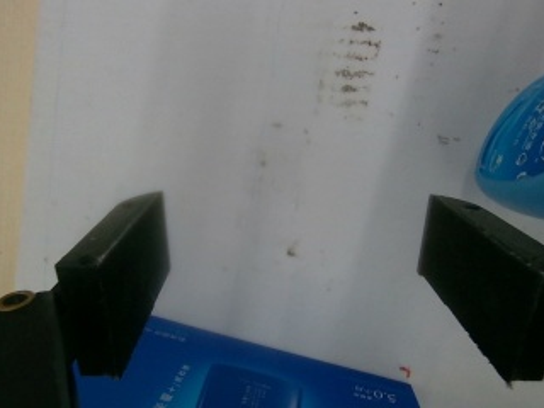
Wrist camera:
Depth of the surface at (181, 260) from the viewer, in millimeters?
310 mm
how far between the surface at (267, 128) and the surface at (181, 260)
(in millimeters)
132 mm
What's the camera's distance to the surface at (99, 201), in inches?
12.3 in
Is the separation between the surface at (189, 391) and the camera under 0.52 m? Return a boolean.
true
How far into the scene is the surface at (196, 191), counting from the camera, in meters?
0.302 m
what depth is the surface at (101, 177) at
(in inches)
12.2 in
